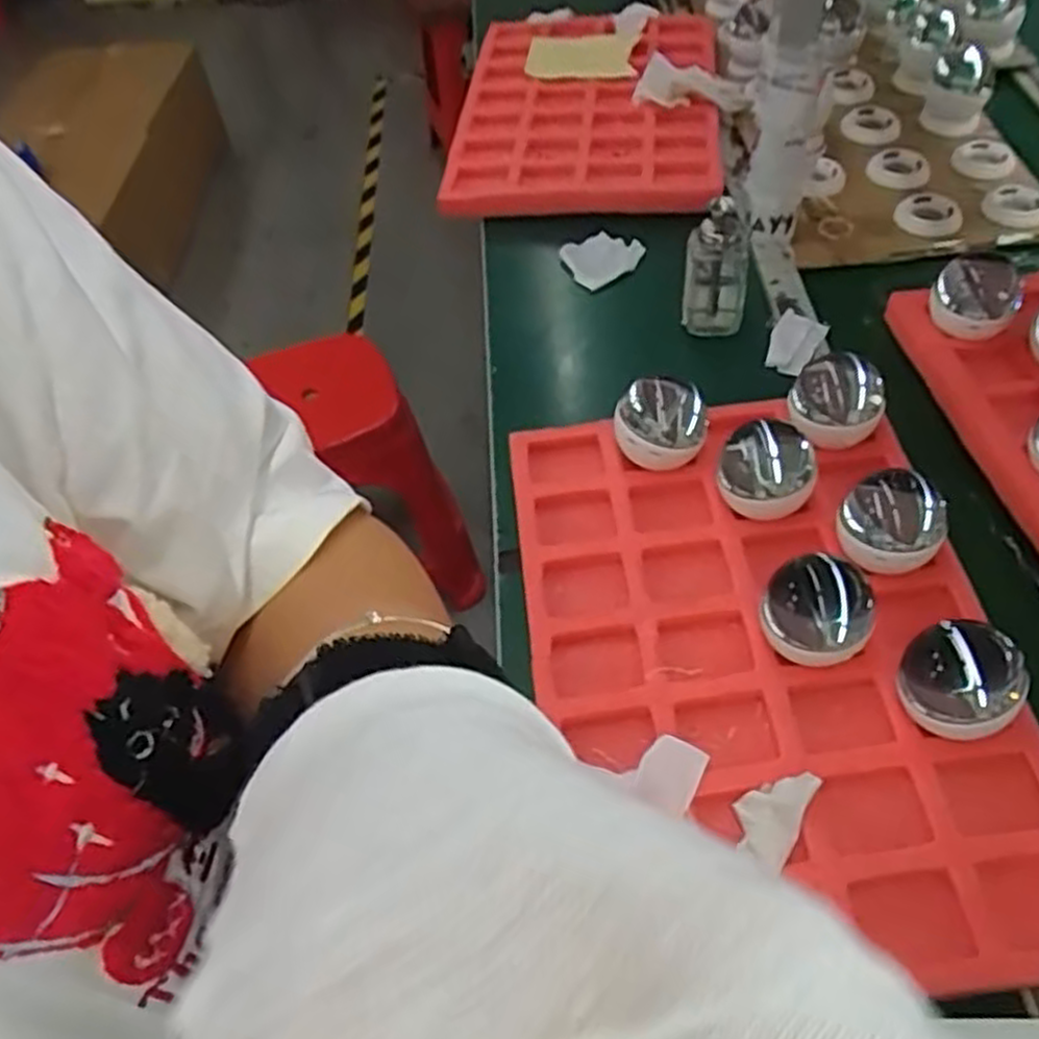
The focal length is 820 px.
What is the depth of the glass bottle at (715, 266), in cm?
81.7
